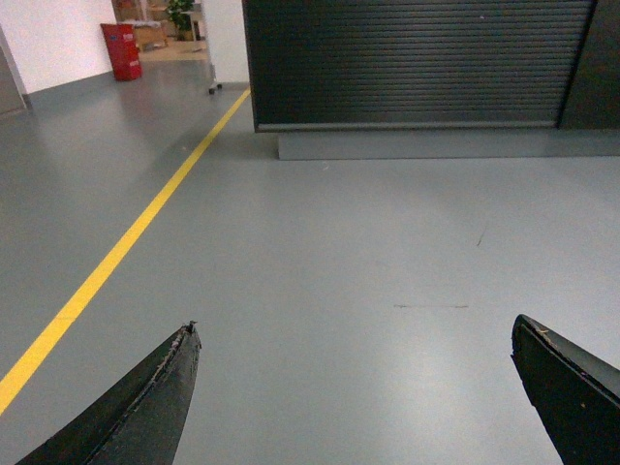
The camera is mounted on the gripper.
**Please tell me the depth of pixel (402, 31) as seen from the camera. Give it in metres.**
1.499 metres

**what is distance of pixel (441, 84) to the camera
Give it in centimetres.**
159.2 centimetres

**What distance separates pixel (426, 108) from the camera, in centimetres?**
163.6 centimetres

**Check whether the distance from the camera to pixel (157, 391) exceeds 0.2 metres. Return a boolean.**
false

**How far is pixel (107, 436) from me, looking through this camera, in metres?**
0.065 metres

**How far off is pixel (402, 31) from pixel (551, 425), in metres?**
1.672 metres

